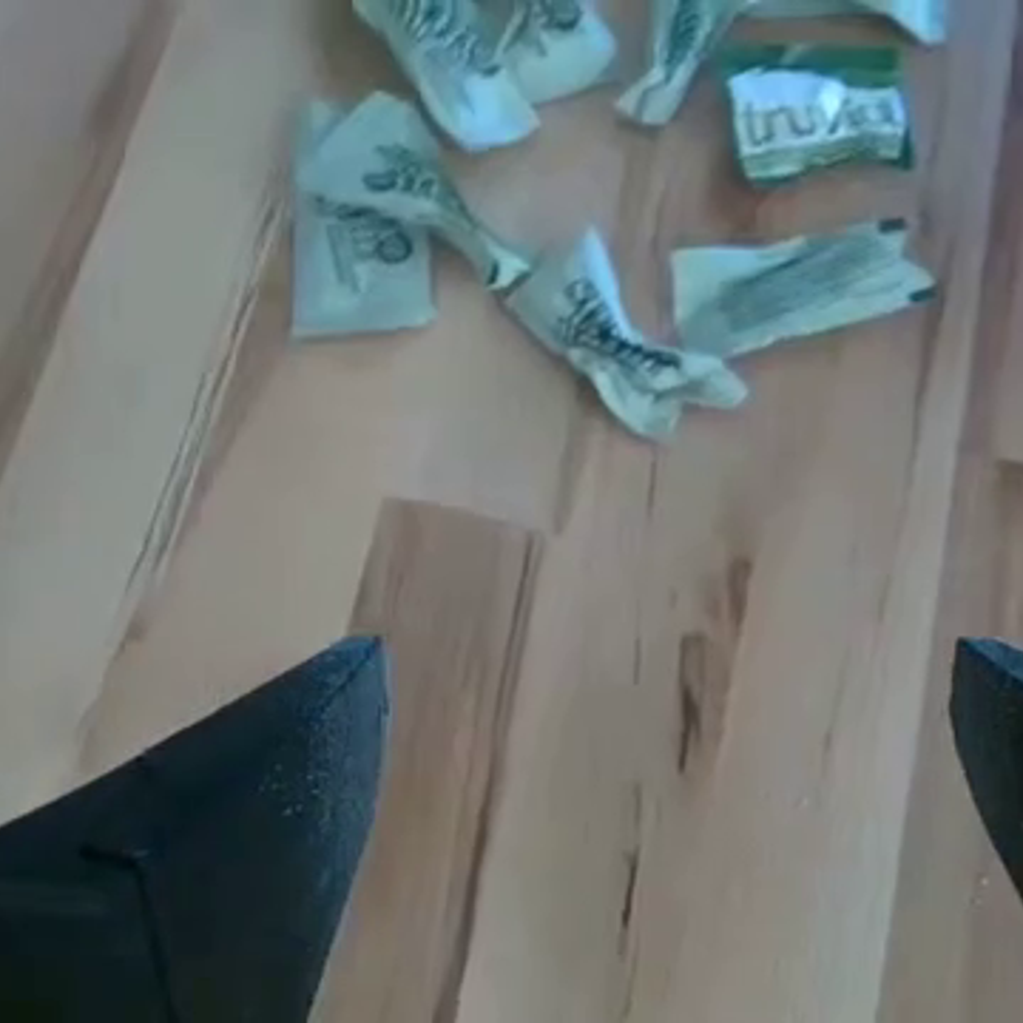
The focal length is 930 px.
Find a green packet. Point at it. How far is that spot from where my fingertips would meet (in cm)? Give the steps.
Where the fingertips would meet: pixel (682, 672), depth ≈ 10.9 cm
Green packet: pixel (816, 95), depth ≈ 23.4 cm
Forward = object depth - fingertip depth = 23.4 - 10.9 = 12.5 cm
Right of the fingertips ≈ 4.7 cm
Down from the fingertips ≈ -12.6 cm
Total distance = sqrt(forward^2 + right^2 + down^2) = sqrt(12.5^2 + 4.7^2 + (-12.6)^2) = 18.4 cm
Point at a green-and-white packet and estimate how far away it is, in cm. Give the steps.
Location: (652, 379)
Edge pixels: (541, 259), (684, 405)
Size in pixels = sqrt((684 - 541)^2 + (405 - 259)^2) = 204 px
Real size ≈ 5.2 cm
Distance = focal length * real size / size in pixels = 930 * 5.2 / 204 = 23.7 cm
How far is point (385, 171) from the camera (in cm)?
22.1
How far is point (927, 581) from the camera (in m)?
0.217
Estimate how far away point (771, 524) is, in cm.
21.8
